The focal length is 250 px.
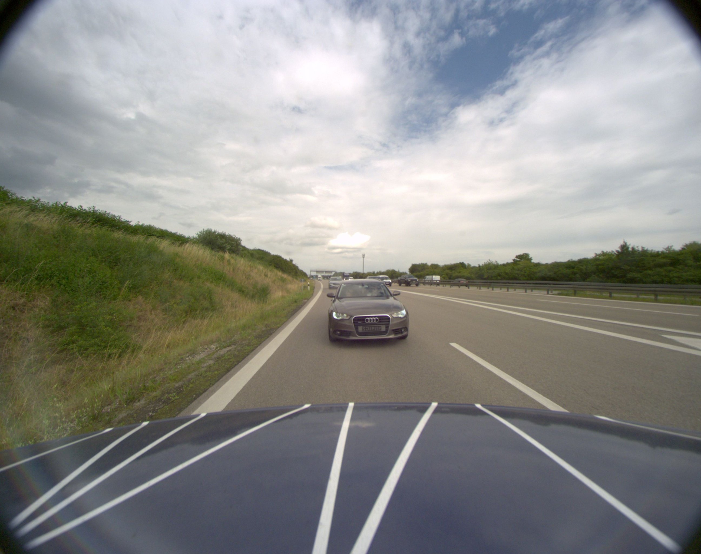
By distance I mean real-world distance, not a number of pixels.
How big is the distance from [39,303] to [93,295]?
1.11 metres

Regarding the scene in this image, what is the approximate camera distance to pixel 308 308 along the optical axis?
43.3ft

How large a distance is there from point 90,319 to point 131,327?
173 centimetres

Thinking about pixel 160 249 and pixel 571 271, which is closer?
pixel 160 249

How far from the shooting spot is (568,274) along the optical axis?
35512 mm

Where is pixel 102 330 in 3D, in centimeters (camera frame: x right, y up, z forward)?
(-601, -121, 593)

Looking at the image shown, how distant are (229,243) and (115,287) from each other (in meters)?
43.4

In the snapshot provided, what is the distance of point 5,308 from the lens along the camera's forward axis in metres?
5.48

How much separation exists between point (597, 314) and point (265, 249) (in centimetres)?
7489

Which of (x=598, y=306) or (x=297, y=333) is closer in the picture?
(x=297, y=333)

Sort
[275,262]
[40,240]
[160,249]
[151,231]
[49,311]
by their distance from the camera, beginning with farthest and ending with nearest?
1. [275,262]
2. [151,231]
3. [160,249]
4. [40,240]
5. [49,311]

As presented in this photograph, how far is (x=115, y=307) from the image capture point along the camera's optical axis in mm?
7553

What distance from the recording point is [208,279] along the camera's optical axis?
1572 cm

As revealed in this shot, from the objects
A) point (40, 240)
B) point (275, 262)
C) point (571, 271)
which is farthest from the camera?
point (275, 262)

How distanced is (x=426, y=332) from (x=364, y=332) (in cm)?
295

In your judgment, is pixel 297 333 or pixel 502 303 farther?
pixel 502 303

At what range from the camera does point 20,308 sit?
5.76 m

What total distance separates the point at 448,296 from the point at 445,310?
8.34 meters

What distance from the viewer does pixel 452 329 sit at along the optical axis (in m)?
7.55

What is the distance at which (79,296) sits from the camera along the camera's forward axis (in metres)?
6.61

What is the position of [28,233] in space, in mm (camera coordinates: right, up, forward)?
(-10973, 1561, 8359)

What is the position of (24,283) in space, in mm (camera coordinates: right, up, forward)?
(-8282, -106, 6221)

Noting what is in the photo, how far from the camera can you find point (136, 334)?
7386mm
